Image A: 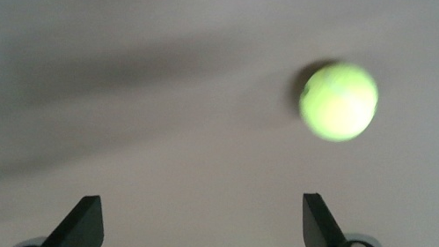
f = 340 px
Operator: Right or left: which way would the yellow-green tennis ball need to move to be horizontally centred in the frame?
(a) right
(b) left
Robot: b
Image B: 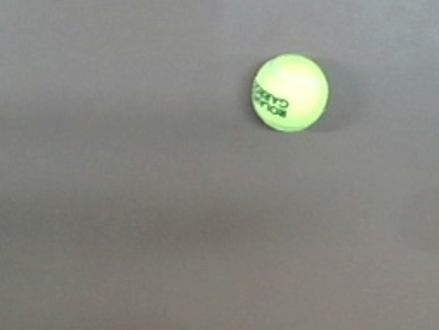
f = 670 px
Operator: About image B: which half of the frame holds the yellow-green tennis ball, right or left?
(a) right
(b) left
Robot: a
